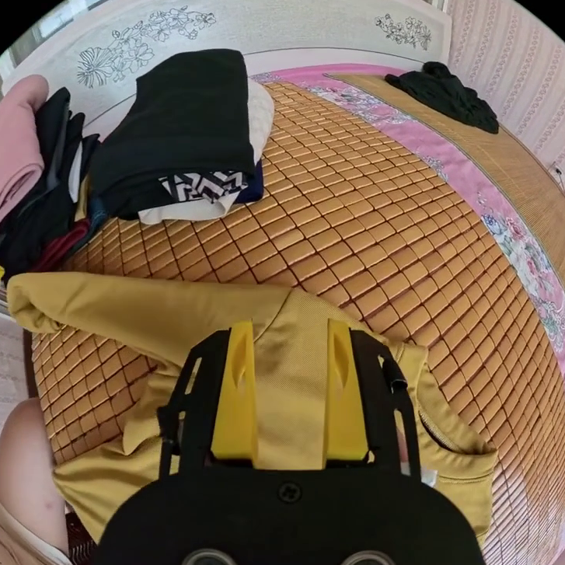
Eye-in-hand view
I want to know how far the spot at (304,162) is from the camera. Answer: Estimated at 344 mm.
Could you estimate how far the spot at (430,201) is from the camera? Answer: Close to 311 mm.
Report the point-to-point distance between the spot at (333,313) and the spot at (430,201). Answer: ~276 mm
